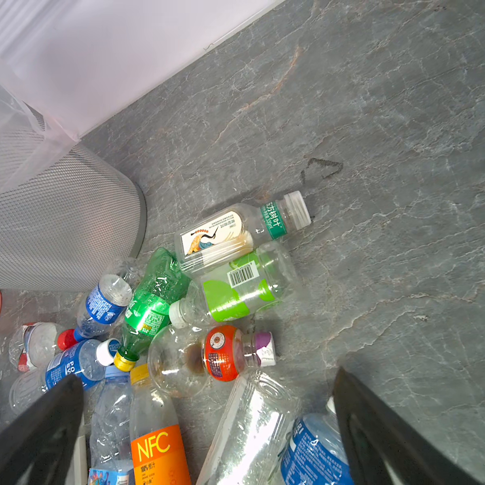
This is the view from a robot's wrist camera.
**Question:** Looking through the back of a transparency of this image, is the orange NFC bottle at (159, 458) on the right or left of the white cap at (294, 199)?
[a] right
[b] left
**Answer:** [a]

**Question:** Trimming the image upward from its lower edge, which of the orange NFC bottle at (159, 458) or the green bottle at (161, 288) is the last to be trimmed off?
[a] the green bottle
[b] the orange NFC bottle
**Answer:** [a]

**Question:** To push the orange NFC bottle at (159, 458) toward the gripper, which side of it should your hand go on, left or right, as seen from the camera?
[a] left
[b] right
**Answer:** [a]

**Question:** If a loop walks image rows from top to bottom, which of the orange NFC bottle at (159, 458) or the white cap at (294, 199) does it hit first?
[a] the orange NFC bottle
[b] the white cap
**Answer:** [b]

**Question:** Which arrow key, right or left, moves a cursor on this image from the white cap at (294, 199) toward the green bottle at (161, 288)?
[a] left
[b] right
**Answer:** [a]

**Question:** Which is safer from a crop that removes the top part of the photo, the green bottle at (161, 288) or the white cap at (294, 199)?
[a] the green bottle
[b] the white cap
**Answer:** [a]

